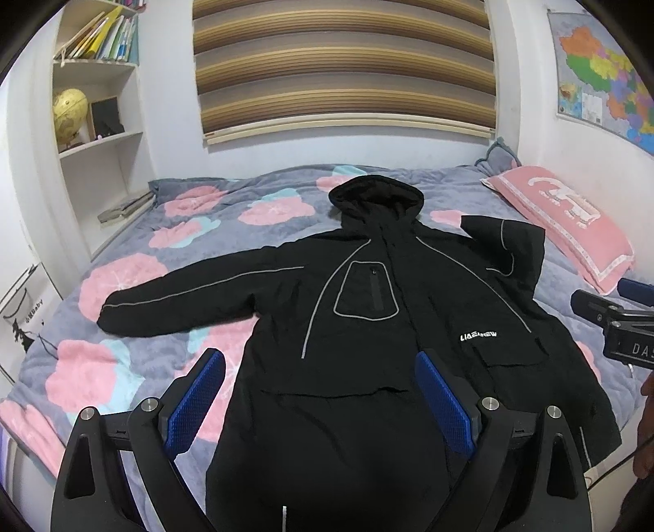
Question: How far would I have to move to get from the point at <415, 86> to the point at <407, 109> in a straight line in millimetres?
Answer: 120

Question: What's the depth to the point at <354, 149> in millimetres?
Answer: 1014

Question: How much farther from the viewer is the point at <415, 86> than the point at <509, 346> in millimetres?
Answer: 506

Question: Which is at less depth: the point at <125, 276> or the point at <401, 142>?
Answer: point at <125, 276>

